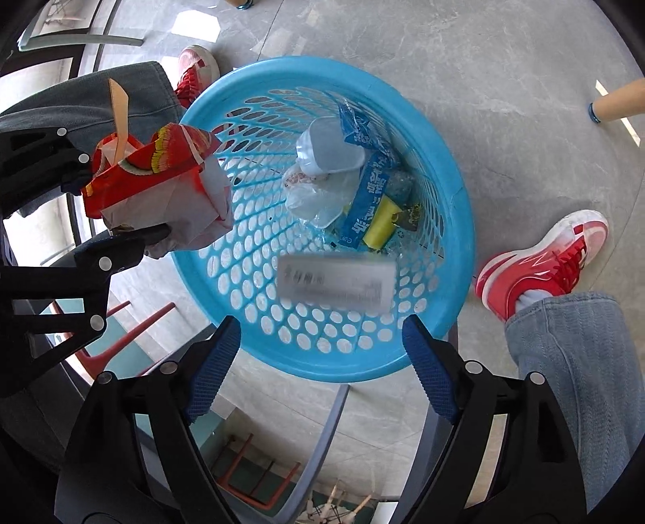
- the spot at (360, 55) depth: 0.284 meters
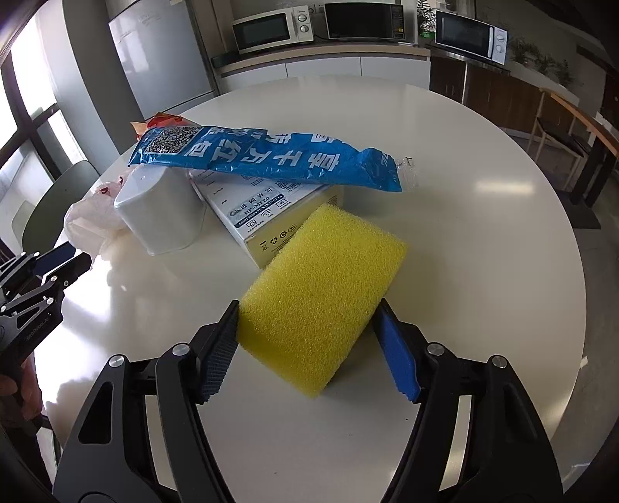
- the spot at (495, 353) depth: 0.093 meters
